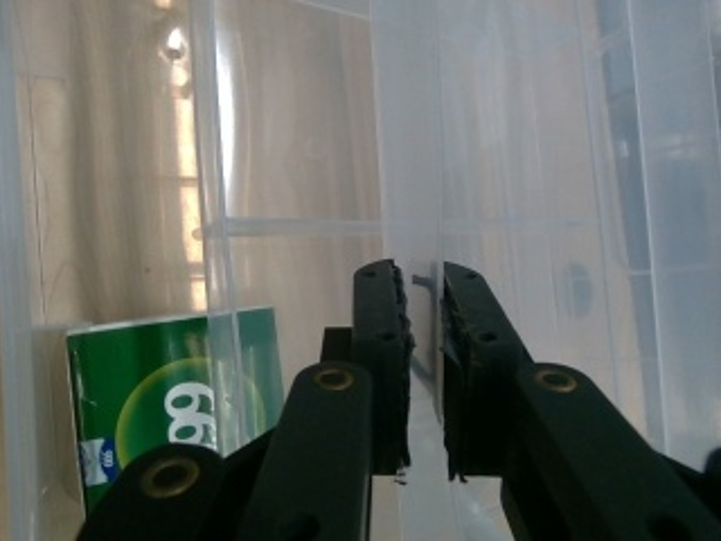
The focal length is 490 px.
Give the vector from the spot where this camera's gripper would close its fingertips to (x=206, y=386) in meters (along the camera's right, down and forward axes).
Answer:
(-0.070, 0.038, 0.075)

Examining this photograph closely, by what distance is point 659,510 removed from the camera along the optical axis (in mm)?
50

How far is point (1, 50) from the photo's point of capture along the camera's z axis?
14.7 cm

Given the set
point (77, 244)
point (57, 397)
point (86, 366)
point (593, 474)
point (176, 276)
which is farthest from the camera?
point (176, 276)

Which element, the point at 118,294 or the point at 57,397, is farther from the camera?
the point at 118,294

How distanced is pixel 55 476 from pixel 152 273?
0.327ft

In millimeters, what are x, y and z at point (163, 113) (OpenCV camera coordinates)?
(-106, -84, 265)

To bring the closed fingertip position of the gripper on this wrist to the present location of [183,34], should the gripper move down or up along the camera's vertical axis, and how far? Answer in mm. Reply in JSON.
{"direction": "up", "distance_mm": 138}

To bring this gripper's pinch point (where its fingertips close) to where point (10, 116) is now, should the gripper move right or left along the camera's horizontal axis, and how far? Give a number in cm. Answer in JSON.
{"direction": "left", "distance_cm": 11.5}

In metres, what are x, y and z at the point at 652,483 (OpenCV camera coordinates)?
(0.033, 0.024, 0.054)

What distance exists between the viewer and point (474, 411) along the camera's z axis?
0.265 feet

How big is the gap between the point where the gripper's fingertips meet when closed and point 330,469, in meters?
0.060

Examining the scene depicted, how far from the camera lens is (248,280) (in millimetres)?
267

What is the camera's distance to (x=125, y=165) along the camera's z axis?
0.830ft

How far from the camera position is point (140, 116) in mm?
259

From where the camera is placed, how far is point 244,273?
0.267 meters

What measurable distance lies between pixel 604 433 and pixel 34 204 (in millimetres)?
256

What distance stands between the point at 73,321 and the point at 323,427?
21.7cm

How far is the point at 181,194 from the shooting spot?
266mm

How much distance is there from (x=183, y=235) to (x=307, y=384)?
0.702 feet

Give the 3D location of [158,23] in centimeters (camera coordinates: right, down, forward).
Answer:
(-11.0, -13.5, 26.8)

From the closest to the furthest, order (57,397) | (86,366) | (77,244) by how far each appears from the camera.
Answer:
(86,366) → (57,397) → (77,244)

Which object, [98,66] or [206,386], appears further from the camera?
[98,66]

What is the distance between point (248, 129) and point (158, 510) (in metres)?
0.244

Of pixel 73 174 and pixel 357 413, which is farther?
pixel 73 174

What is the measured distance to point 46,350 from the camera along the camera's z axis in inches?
8.72

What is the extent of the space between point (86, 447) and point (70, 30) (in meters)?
0.203
